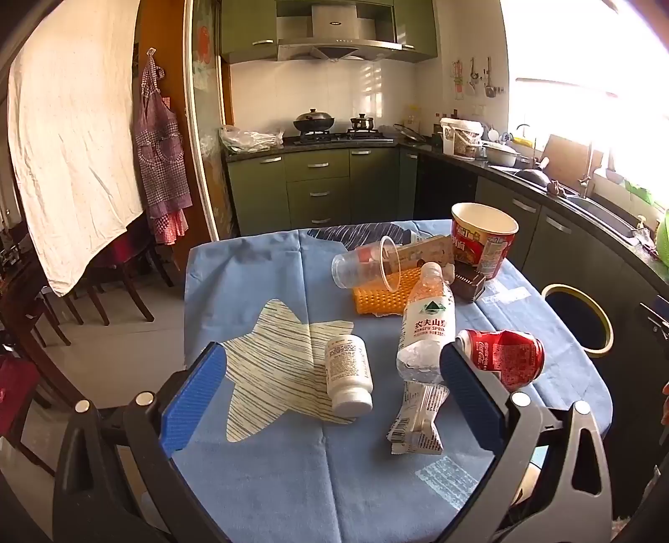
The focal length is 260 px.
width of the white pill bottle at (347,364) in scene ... 44 millimetres
